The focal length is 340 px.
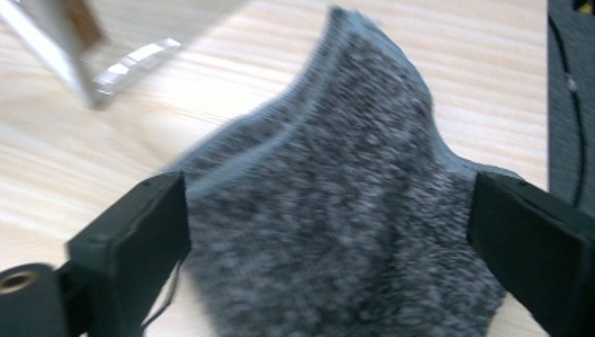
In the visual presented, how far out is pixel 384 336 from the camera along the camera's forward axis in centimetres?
13.4

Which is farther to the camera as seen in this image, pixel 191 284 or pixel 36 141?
pixel 36 141

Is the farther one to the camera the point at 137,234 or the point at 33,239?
the point at 33,239

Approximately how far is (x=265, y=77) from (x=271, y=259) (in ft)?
0.34

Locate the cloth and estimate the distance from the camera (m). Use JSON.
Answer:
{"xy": [342, 235], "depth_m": 0.136}

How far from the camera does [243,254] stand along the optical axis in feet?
0.46

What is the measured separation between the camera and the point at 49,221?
16.2 centimetres

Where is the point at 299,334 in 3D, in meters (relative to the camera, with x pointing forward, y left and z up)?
(0.130, -0.001, -0.063)

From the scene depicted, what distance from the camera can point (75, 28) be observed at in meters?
0.16

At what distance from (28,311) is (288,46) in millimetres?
180

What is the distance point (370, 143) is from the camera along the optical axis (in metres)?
0.14

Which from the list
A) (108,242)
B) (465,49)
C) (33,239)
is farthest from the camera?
(465,49)

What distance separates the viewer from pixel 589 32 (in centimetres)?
100.9

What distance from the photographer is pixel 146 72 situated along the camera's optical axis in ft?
0.64

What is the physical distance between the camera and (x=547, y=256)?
6.7 centimetres

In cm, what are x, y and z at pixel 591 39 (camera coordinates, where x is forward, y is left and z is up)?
(99.7, -86.9, 38.0)

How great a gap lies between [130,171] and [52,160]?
4.3cm
